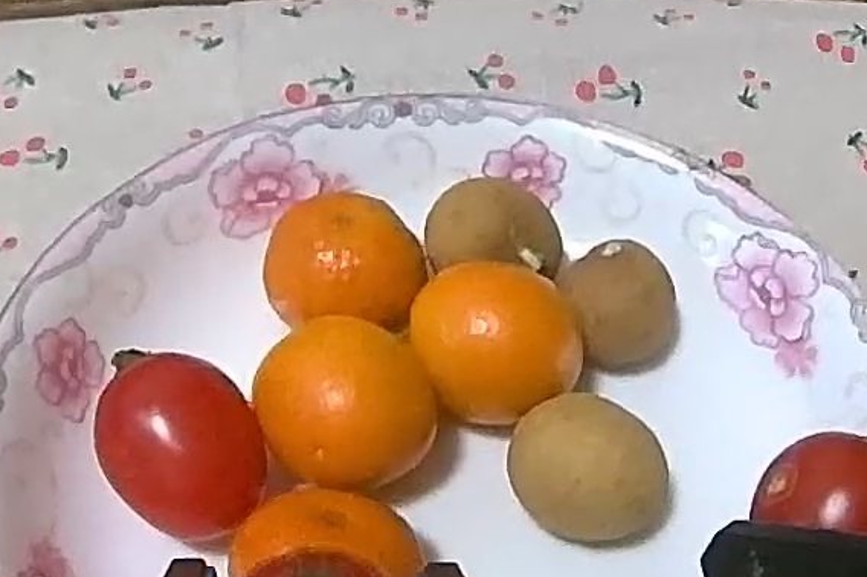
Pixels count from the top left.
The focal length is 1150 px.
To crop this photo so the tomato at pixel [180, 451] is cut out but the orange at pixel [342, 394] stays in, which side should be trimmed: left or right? left
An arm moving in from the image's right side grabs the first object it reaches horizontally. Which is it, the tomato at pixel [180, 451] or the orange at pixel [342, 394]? the orange
